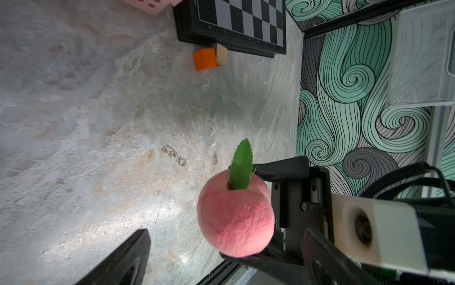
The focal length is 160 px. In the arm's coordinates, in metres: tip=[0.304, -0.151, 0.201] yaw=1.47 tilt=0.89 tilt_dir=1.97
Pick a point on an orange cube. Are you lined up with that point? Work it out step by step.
Orange cube: pixel (204, 56)
Going straight down, the gripper lands at: (122, 174)
Error right in the image ≈ 0.127 m
Error up in the image ≈ 0.180 m
Image right, in the arm's axes = (cos(yaw), sin(yaw)) = (cos(1.47), sin(1.47)) = (0.101, 0.995)
Image up, in the arm's axes = (-sin(yaw), cos(yaw)) = (-0.995, 0.101)
Move = error right × image right + error up × image up = 0.127 × (0.101, 0.995) + 0.180 × (-0.995, 0.101) = (-0.166, 0.145) m
Target = tip + move = (0.304, -0.151) + (-0.166, 0.145) = (0.138, -0.006) m
Distance to move = √((-0.166)² + 0.145²) = 0.220 m
Lined up (within 0.02 m)? 0.220 ≥ 0.02, so no
